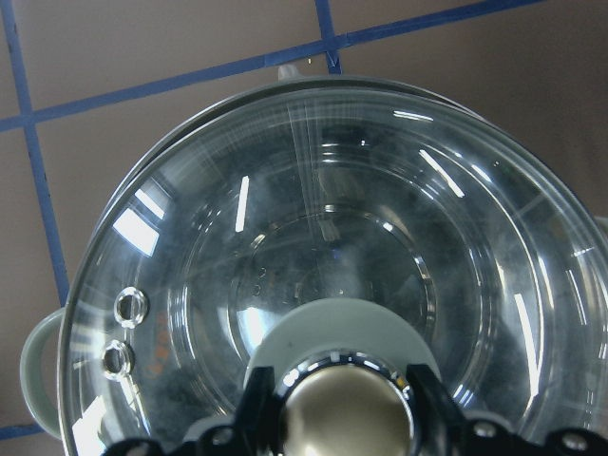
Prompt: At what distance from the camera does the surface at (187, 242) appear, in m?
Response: It's roughly 0.233m from the lens.

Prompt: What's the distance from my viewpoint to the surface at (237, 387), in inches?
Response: 9.2in.

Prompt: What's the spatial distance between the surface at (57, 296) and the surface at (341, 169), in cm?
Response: Close to 25.3cm.

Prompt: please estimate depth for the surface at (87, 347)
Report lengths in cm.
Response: The camera is 20.3cm from the surface at (87, 347).

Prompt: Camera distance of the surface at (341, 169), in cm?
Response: It's roughly 23.5cm from the lens.

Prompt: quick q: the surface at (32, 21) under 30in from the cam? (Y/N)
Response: Y.

